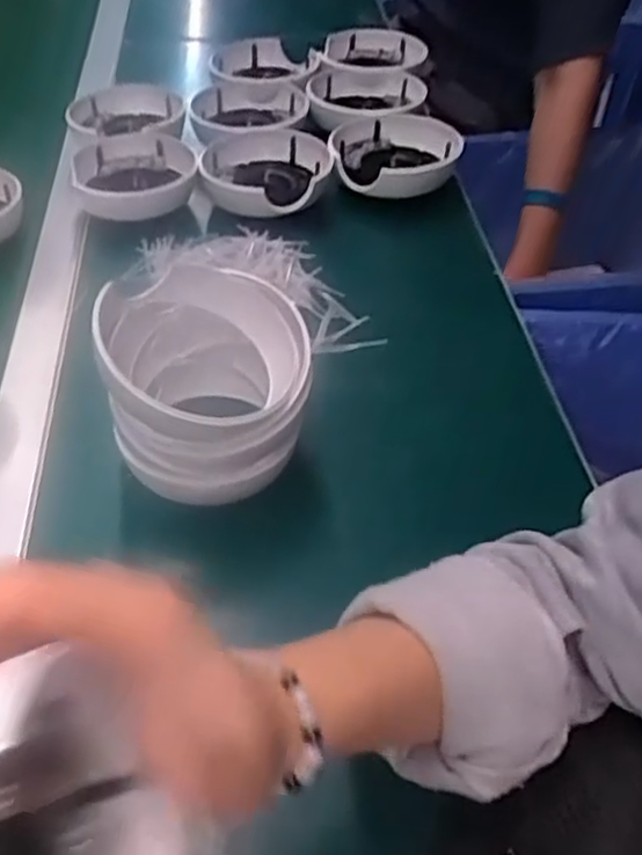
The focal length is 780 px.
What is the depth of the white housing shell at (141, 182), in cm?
71.1
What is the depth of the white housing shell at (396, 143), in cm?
72.0
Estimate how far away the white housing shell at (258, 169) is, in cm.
71.2
